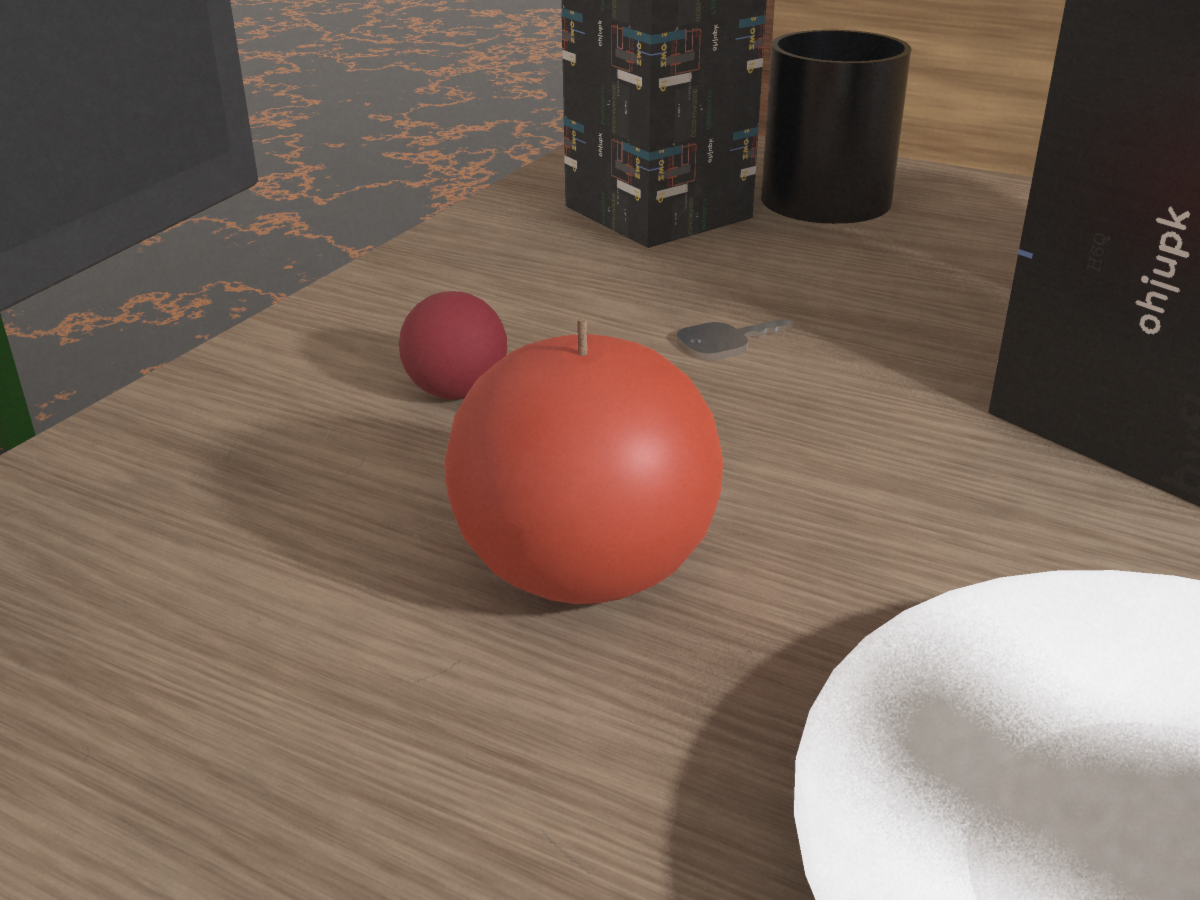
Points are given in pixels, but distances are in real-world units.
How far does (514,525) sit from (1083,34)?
0.23 meters

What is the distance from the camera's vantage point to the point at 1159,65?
354mm

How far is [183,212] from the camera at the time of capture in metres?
0.29

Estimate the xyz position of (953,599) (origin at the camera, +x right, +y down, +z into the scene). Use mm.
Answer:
(93, 39, 319)

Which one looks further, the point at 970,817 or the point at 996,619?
the point at 996,619

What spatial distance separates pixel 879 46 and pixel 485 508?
0.40 m

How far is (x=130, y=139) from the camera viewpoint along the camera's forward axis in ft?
0.88

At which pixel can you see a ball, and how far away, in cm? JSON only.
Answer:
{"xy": [451, 343], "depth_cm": 43.0}

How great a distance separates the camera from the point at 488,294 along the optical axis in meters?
0.54

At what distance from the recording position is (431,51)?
3.97 m

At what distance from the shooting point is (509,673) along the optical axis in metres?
0.33

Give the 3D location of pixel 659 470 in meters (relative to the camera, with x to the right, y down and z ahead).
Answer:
(0.015, 0.005, 0.314)

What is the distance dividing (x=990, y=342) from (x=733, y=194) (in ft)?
0.53

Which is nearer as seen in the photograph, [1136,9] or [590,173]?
[1136,9]

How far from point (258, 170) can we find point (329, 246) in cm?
55.5

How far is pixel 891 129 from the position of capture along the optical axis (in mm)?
592

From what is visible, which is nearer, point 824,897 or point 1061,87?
point 824,897

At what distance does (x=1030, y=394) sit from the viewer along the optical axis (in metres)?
0.43
